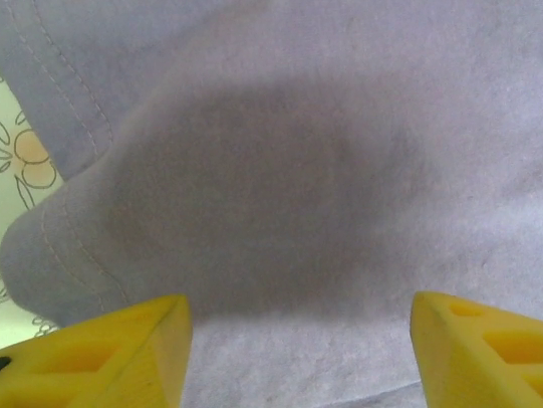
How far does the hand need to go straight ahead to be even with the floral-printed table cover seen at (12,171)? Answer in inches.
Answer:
1.2
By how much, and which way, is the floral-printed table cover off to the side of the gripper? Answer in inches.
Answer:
left: 3.3
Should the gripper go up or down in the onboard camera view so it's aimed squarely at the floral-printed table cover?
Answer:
up
